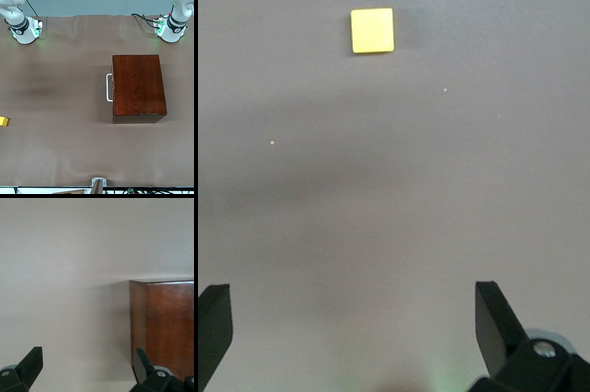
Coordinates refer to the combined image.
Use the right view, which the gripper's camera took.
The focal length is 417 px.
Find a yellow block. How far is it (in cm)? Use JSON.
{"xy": [371, 29], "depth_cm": 49.1}
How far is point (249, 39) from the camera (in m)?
0.542
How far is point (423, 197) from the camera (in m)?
0.587
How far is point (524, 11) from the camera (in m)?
0.522
